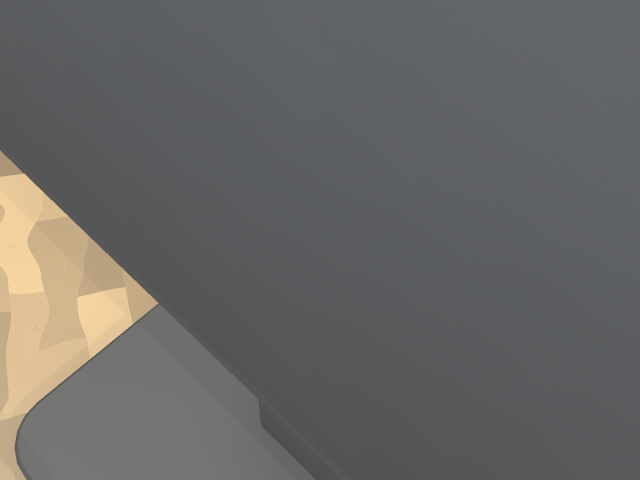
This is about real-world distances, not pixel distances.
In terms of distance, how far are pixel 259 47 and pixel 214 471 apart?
0.925 feet

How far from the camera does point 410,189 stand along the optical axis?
0.195 m

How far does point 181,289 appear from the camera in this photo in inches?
14.53

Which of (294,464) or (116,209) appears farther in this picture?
(294,464)

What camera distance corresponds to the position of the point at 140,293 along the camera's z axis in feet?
1.652

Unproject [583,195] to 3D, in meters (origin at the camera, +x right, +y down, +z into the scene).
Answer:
(0.041, -0.007, 0.156)

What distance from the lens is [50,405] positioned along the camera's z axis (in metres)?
0.461

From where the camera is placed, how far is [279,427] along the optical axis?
1.421 ft

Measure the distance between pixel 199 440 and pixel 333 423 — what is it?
0.448ft

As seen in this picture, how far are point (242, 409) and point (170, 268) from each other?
12.1 cm

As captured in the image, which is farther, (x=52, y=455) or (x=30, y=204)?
(x=30, y=204)

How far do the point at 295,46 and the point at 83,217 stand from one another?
0.239 meters

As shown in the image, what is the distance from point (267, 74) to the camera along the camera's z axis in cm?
20.9

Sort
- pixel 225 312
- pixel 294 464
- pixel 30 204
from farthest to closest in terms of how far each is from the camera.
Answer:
pixel 30 204 → pixel 294 464 → pixel 225 312

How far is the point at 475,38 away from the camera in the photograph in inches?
5.96

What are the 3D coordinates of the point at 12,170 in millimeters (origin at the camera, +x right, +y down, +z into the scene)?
(-167, -38, 543)

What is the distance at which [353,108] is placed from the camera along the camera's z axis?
192 millimetres

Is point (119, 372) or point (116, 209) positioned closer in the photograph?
point (116, 209)

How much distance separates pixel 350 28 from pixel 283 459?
306 mm

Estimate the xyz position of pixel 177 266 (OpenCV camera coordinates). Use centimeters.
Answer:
(-5.0, 0.9, 35.3)

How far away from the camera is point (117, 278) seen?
50.8 centimetres

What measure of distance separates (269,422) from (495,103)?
0.305 metres

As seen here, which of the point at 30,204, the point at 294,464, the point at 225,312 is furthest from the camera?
the point at 30,204
